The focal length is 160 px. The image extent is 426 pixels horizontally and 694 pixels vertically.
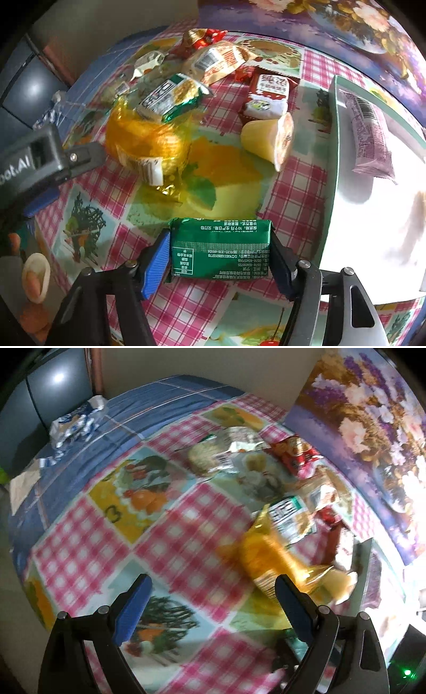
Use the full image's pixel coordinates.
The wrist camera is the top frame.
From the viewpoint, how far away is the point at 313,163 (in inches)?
5.15

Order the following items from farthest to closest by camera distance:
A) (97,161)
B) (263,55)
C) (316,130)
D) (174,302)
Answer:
(263,55) → (316,130) → (174,302) → (97,161)

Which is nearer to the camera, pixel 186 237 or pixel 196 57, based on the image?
pixel 186 237

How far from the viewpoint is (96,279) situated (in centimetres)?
5.9

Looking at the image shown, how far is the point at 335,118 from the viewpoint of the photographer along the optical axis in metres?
0.114

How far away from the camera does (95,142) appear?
0.293 ft

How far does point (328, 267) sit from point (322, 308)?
0.137 ft

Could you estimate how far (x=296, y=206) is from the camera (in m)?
0.124

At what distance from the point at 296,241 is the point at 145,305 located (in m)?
0.149

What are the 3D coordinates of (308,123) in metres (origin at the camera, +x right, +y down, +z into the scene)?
(0.098, -0.067, 0.142)

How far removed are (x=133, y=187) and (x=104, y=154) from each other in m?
0.059

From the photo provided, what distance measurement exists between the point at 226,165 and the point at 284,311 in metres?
0.139

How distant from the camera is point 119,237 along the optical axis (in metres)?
0.140

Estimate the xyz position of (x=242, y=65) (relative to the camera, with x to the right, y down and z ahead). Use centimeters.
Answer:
(3.7, -17.1, 18.0)

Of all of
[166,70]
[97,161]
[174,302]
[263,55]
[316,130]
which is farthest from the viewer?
[166,70]

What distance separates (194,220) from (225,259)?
33 mm

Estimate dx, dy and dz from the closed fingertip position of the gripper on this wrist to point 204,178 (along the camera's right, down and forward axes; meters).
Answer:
(-0.011, -0.044, 0.014)

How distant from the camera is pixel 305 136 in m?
0.139

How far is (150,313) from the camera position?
0.370 feet

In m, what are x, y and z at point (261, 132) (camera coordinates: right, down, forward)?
(0.033, -0.039, 0.109)

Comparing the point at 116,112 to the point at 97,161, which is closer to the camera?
the point at 97,161

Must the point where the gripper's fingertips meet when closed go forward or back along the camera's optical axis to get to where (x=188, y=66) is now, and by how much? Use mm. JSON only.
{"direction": "forward", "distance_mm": 23}

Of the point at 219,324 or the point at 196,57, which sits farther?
the point at 196,57

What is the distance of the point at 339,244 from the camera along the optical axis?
0.344 feet

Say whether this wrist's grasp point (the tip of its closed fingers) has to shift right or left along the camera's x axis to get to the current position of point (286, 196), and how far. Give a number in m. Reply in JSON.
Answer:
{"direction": "right", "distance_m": 0.058}

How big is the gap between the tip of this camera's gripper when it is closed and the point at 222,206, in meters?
0.022

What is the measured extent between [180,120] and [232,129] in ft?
0.199
